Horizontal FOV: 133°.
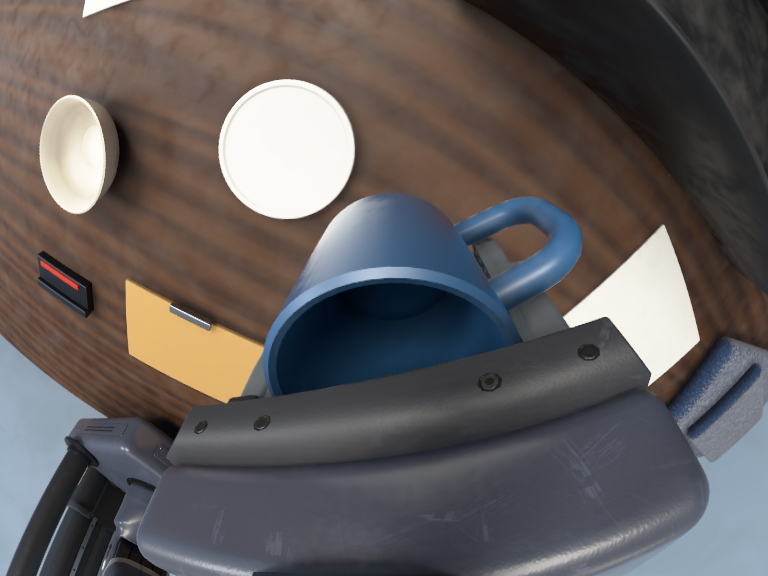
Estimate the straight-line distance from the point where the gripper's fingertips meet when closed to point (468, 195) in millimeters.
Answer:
170

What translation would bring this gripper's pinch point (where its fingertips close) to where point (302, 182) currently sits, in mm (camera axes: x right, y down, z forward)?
(-79, -91, 122)

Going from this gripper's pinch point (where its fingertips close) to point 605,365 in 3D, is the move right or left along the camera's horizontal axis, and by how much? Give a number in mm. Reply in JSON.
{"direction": "right", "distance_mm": 34}

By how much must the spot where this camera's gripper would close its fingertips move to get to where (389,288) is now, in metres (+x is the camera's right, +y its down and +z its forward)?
(-0.004, 0.003, 0.010)

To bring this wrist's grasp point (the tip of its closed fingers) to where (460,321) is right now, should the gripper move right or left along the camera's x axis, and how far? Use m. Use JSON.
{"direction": "right", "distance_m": 0.027}

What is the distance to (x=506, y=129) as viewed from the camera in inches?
10.03

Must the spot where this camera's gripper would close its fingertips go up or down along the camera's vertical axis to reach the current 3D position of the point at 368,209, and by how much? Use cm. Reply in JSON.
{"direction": "up", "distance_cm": 2.6}

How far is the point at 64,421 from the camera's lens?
1372 millimetres

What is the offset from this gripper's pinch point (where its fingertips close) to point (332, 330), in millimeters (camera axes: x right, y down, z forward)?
(-30, 22, -9)

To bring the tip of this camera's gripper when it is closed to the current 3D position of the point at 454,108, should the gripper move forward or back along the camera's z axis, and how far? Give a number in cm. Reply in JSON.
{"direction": "forward", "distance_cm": 9.3}

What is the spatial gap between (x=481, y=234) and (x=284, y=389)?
0.096m

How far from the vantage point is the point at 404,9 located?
0.671 ft

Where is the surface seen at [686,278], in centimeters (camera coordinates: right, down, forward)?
(41.7, -1.3, 32.0)

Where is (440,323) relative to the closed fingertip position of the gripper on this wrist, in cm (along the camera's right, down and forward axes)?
(2.1, 2.0, 0.1)

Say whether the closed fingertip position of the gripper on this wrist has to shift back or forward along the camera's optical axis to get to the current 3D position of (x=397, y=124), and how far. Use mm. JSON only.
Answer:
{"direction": "forward", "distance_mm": 102}

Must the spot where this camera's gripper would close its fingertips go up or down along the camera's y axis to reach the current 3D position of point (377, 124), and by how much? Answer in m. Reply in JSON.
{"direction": "up", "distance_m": 0.136}

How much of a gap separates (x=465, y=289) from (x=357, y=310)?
10.5cm

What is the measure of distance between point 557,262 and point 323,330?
0.097m

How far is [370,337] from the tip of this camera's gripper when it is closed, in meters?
0.031

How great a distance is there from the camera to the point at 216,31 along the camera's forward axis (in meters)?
0.208
